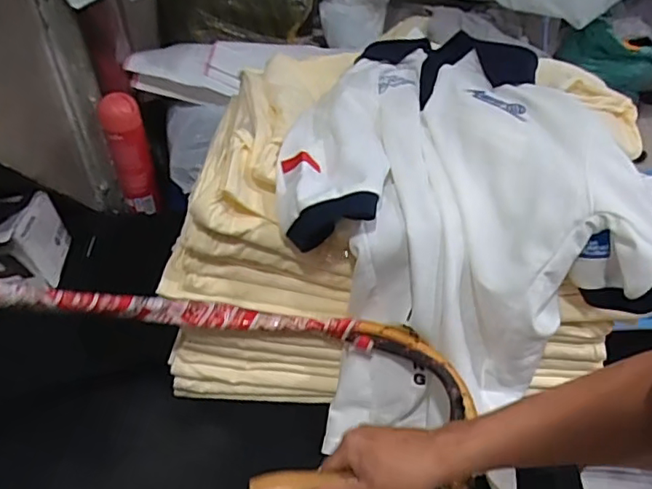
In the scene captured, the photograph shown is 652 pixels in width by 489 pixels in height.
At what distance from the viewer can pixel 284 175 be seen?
57.1 cm

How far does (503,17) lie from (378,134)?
77.1 centimetres

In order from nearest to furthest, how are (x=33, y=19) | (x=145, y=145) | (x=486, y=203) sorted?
(x=486, y=203)
(x=33, y=19)
(x=145, y=145)

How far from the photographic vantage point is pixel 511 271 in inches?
21.10

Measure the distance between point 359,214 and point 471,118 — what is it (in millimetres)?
173

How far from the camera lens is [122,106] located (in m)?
0.899

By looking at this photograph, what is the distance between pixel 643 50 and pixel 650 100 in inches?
11.54

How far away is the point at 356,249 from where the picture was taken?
0.571 m

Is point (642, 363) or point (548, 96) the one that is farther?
point (548, 96)

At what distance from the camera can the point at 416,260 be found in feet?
1.875

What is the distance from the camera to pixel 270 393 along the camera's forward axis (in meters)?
0.719

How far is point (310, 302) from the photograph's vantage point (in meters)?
0.670

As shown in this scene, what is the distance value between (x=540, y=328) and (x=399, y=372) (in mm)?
163

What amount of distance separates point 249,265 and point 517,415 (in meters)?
0.318

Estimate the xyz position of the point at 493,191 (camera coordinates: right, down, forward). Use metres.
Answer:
(0.166, -0.053, 0.552)

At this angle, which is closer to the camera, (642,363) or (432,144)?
(642,363)

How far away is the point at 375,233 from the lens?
0.570 metres

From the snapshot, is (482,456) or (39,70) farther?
(39,70)

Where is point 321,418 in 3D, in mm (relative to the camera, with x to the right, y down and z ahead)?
(-6, 227, 735)

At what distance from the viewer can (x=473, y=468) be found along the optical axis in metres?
0.476

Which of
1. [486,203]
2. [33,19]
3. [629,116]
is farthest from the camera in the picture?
[33,19]

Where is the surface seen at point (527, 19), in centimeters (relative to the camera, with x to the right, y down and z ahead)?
(44.3, -49.4, 121.4)

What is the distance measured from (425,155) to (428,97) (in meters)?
0.095
